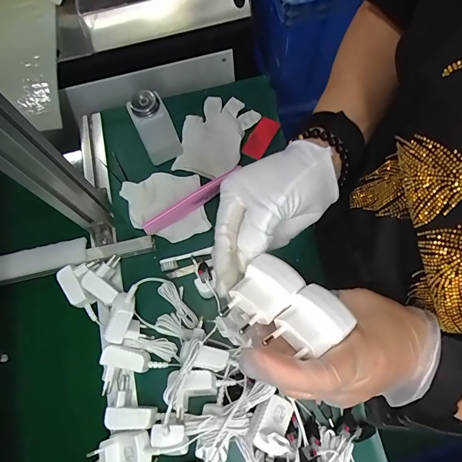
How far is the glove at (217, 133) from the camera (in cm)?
58.2
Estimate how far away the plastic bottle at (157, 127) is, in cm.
52.0
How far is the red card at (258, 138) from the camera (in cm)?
57.7
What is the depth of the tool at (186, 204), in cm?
53.4
